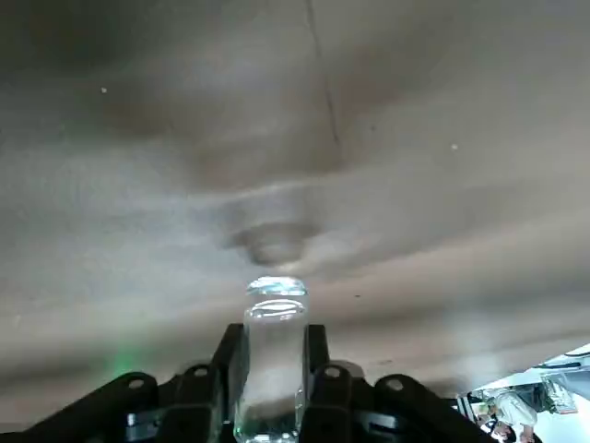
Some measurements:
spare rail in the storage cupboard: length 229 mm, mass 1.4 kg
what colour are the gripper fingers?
black
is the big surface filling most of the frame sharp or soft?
soft and a bit blurry
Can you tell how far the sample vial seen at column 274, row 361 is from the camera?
13.5 cm from the camera.
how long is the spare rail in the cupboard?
The spare rail is 229 mm long.
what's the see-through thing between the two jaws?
a small clear vial or bottle
